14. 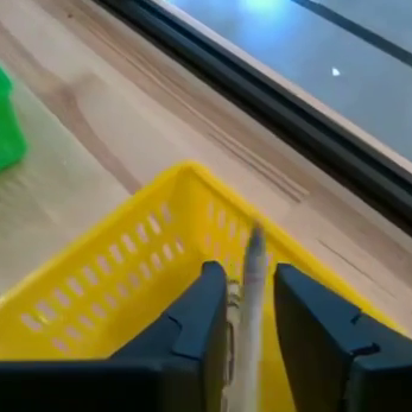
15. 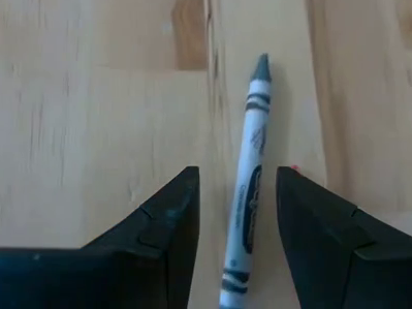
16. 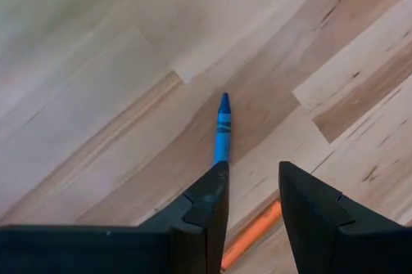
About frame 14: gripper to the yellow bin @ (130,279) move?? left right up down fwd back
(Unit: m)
Left: 0.053 m, down: 0.037 m, forward: 0.064 m.
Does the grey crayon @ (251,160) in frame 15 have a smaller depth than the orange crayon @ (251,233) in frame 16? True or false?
True.
